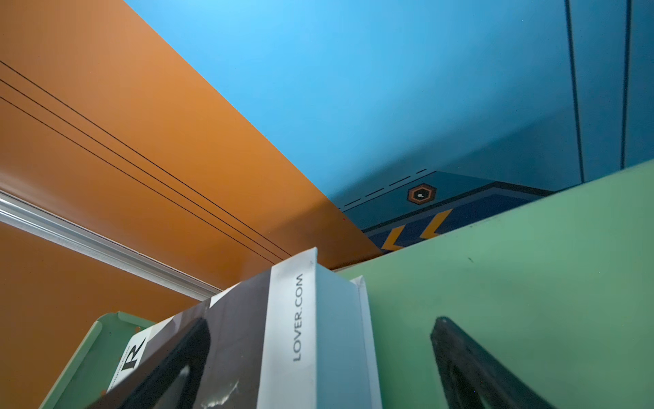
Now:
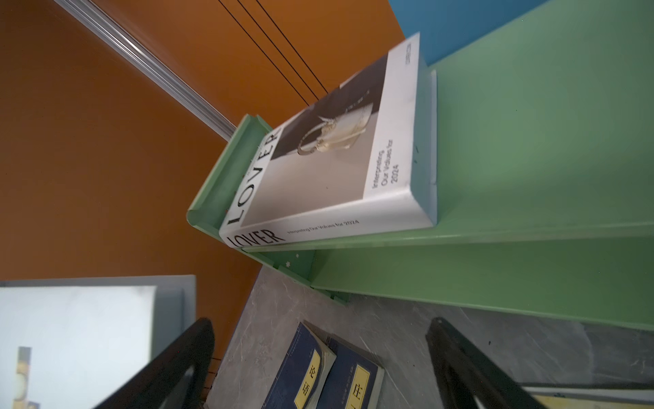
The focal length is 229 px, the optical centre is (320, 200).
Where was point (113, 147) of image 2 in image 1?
out of view
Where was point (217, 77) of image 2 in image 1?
[110, 216]
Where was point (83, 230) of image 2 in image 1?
out of view
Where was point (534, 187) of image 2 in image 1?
out of view
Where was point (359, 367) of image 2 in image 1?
out of view
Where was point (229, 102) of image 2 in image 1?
[131, 236]
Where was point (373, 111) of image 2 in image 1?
out of view
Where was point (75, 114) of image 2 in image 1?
out of view
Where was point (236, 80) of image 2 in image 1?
[134, 218]
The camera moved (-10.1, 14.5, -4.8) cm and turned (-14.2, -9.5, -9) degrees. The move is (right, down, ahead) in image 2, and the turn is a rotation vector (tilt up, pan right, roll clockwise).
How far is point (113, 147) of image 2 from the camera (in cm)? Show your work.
Match in image 1: out of view, so can't triangulate
Depth by eye ≈ 60.4 cm
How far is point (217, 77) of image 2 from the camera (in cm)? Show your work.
Match in image 1: (110, 216)
Lens distortion: small, but non-square pixels can throw off triangulation
Depth by eye ≈ 64.5 cm
